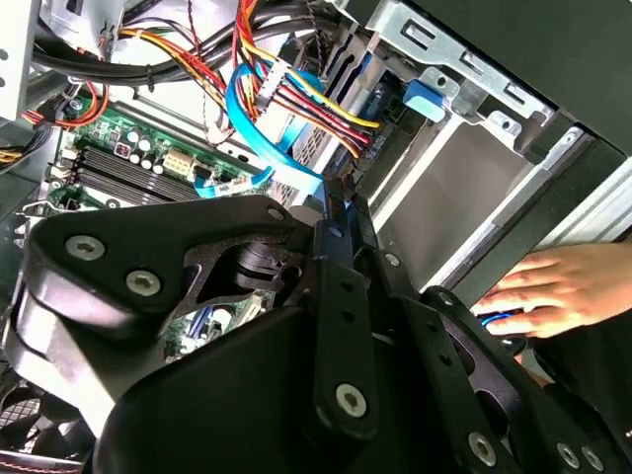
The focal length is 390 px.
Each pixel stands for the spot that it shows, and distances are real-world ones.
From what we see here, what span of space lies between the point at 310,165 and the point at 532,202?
10.3cm

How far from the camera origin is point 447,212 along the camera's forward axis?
245mm

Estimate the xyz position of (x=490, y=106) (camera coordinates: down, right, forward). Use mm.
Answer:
(-54, 73, 162)

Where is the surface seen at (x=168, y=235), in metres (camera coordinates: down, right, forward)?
(0.000, -0.032, 0.084)

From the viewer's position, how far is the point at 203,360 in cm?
6.7

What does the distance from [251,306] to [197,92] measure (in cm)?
21.1

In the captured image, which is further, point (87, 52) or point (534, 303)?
point (534, 303)

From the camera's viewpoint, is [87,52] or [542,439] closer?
[542,439]

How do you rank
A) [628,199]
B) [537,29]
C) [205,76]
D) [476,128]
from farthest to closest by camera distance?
[628,199] > [476,128] > [205,76] > [537,29]

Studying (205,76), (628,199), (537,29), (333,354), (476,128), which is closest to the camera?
(333,354)

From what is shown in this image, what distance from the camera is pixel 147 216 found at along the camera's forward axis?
0.283 feet

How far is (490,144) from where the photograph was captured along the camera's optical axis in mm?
227

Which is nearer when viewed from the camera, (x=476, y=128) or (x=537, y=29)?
(x=537, y=29)

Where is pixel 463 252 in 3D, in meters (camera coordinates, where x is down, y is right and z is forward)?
(0.008, 0.073, 0.191)

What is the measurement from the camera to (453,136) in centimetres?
27.1

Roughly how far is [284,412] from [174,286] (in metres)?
0.030

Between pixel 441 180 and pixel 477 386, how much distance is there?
7.26 inches

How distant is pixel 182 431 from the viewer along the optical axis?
55mm

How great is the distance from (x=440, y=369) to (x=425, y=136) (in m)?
0.119

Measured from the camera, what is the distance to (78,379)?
2.64 inches

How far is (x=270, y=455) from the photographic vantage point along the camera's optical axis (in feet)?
0.190

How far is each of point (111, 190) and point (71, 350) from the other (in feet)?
0.928

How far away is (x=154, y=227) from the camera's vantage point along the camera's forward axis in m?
0.084
